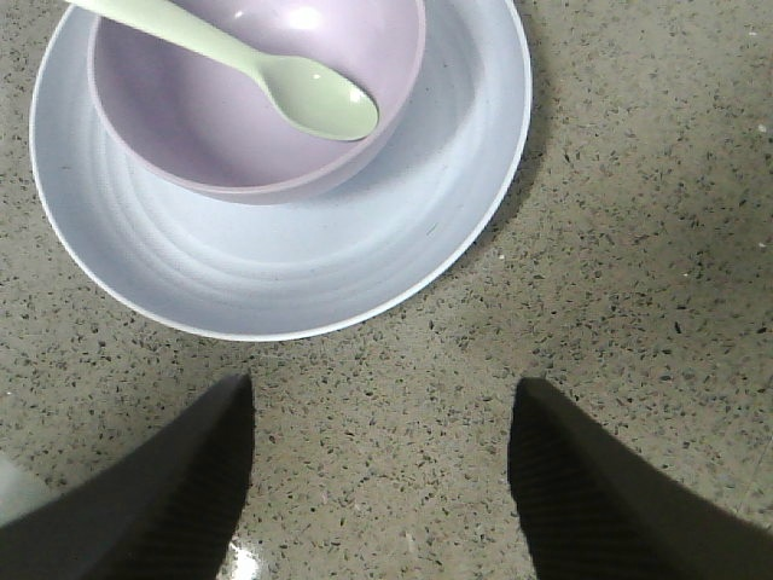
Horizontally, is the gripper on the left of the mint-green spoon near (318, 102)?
no
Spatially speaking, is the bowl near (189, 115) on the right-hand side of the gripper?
no
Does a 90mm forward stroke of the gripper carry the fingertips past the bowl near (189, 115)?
no
